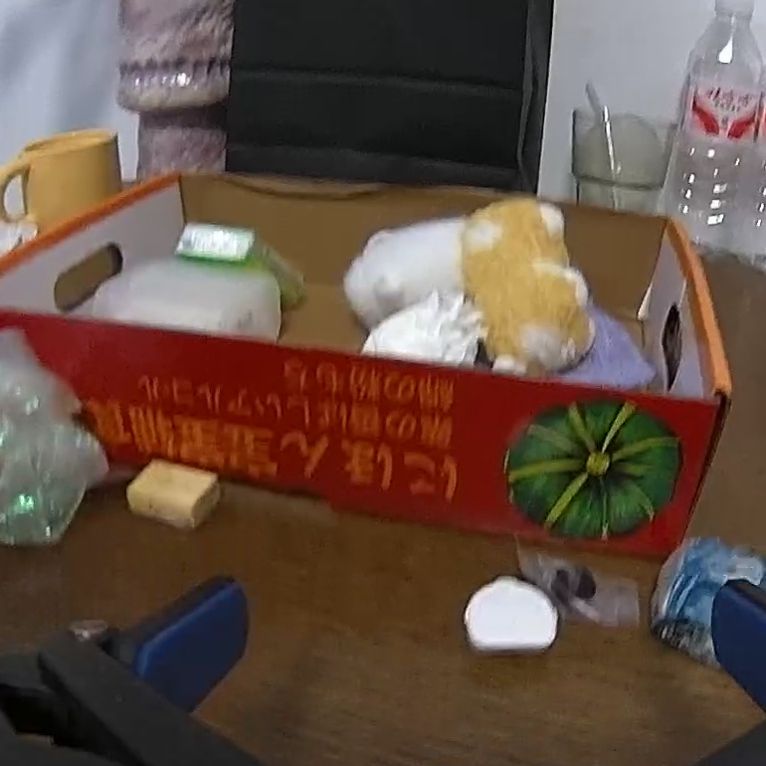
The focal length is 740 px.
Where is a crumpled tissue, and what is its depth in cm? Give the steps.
Position in the image: (426, 328)
Edges: (380, 322), (480, 333)
Size in the image = sqrt((480 - 380)**2 + (333 - 322)**2) = 101 px
Real size ~ 4.8 cm
Distance from the camera = focal length * real size / size in the image = 740 * 4.8 / 101 = 35.2 cm
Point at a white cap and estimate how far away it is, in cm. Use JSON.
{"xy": [508, 616], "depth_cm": 22.1}
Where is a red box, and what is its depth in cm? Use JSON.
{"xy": [384, 431], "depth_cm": 25.1}
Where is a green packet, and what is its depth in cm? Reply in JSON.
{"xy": [217, 245], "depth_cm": 37.1}
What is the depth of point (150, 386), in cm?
25.8
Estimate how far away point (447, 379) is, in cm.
23.5
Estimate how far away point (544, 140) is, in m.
0.62
